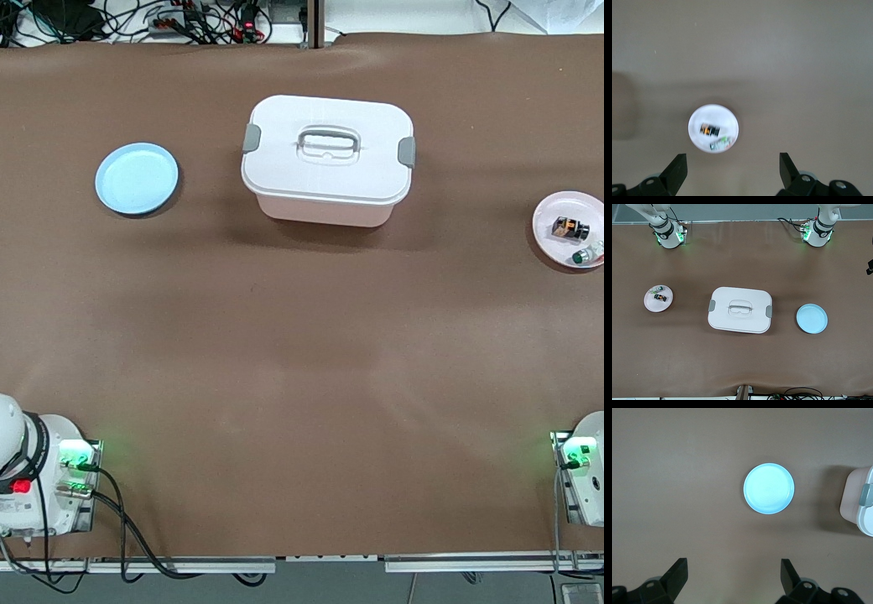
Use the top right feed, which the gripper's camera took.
Measured at the fingertips, my distance to the switch @ (709, 129) is 41.8 cm.
Measured at the fingertips, my distance to the plate @ (695, 118) is 44.9 cm.
